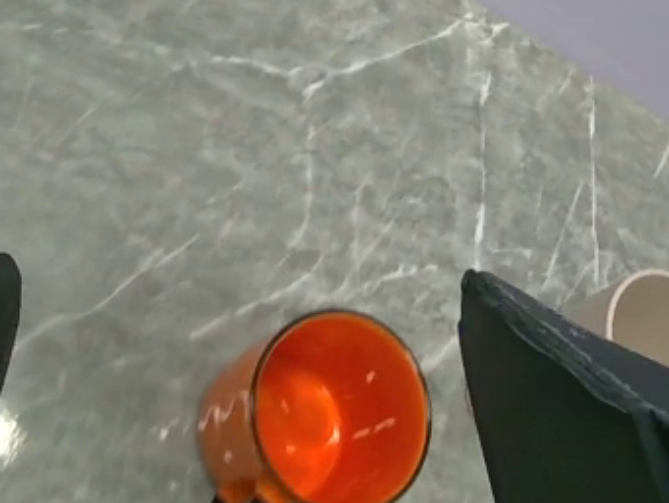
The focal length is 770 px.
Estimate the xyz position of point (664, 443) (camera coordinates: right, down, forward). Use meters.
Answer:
(0.031, 0.018, 0.077)

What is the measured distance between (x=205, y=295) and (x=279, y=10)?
0.680 ft

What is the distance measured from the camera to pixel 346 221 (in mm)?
475

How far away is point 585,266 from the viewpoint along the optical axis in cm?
55.6

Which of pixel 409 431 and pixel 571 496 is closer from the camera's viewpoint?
pixel 571 496

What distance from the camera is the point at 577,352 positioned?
0.342ft

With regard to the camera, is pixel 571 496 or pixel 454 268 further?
pixel 454 268

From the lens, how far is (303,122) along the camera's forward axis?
0.48 metres

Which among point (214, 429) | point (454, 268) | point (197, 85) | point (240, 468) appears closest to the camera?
point (240, 468)

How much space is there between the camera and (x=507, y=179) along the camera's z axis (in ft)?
1.80

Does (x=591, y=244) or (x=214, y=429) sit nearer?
(x=214, y=429)

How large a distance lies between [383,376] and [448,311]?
0.13m

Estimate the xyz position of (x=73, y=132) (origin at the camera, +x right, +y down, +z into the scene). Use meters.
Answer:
(-0.144, -0.065, 0.410)

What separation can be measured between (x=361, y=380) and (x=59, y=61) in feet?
0.80

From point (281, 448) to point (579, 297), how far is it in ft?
0.83

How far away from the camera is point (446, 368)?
475 millimetres

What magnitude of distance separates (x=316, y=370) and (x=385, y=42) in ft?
0.84

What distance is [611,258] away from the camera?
0.57m

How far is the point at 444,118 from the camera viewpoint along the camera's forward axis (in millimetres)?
540

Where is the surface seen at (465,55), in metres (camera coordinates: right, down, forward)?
(0.097, -0.145, 0.570)

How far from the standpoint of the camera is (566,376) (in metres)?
0.10

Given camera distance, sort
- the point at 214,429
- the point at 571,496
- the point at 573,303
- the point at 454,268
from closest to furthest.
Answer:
the point at 571,496
the point at 214,429
the point at 454,268
the point at 573,303

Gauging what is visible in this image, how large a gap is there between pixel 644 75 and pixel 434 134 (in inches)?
8.15
